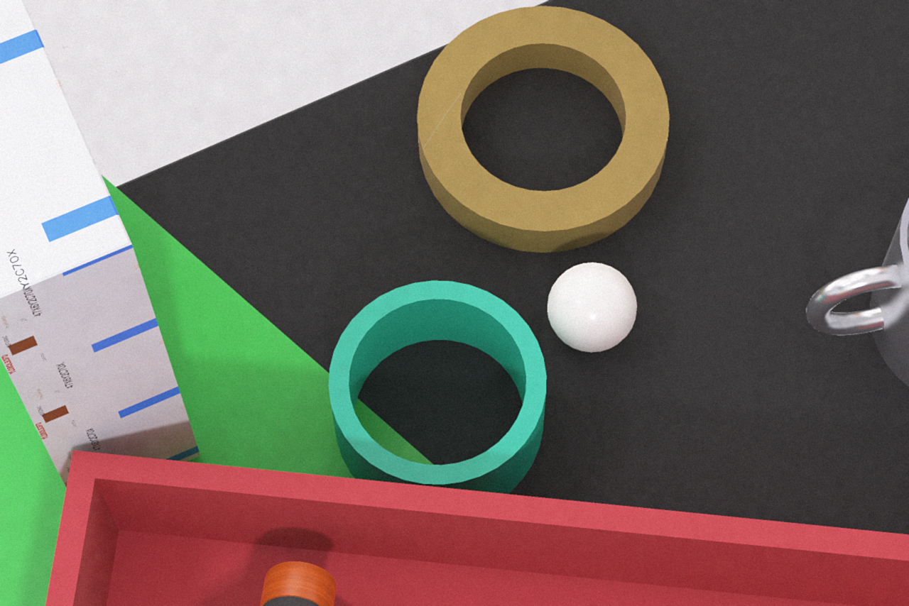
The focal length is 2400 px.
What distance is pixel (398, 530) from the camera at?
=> Somewhere near 100.3 cm.
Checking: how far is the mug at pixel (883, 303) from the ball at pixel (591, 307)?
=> Estimated: 12.9 cm.
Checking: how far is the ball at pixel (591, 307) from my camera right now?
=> Its depth is about 104.8 cm.
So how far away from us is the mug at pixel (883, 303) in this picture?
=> The mug at pixel (883, 303) sits about 105.5 cm away.
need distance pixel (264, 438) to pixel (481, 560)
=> The distance is about 11.5 cm.
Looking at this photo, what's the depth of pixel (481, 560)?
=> About 103.0 cm.
